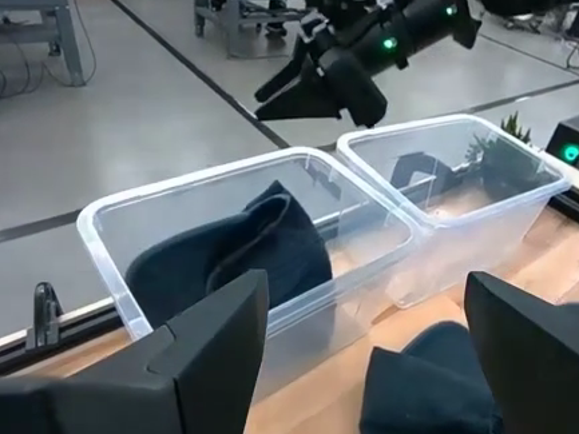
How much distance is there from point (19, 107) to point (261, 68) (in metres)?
1.666

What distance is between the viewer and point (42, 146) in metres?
2.293

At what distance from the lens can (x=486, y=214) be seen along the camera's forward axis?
17.22 inches

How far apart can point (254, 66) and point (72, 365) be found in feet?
10.938

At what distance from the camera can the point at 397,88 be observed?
3390mm

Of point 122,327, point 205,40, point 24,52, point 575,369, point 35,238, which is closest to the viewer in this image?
point 575,369

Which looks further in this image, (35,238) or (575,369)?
(35,238)

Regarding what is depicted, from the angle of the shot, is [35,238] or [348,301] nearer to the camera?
[348,301]

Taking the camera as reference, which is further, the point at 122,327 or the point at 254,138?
the point at 254,138

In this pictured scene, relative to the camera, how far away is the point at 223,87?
3.104 m

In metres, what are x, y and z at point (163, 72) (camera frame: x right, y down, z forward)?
(-0.886, -1.030, 3.187)

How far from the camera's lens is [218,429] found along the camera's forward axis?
7.5 cm

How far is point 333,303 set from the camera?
0.371 m

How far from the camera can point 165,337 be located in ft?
0.232

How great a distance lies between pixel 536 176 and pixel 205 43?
3.647 meters

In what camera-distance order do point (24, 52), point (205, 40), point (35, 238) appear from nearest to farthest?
point (35, 238)
point (24, 52)
point (205, 40)

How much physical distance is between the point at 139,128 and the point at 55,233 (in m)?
0.925

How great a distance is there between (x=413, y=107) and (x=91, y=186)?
7.251ft

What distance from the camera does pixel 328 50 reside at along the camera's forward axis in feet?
1.235

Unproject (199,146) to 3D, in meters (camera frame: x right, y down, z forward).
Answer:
(-0.486, -0.391, 2.450)

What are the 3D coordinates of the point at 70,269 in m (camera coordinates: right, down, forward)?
(-0.788, 0.189, 1.648)

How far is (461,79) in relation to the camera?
3722 mm

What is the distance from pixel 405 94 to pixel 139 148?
6.634ft
